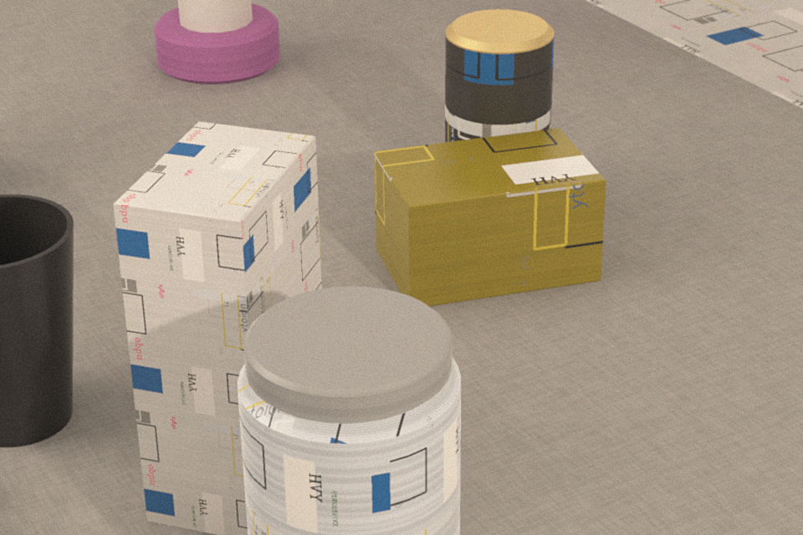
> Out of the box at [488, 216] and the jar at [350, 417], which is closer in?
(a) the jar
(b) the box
(a) the jar
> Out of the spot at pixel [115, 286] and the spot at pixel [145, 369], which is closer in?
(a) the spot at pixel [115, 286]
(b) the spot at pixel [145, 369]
(b) the spot at pixel [145, 369]
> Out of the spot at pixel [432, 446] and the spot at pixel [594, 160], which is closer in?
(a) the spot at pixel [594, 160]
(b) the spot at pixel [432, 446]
(b) the spot at pixel [432, 446]
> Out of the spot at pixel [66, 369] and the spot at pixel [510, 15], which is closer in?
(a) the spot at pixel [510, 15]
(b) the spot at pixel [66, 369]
(b) the spot at pixel [66, 369]
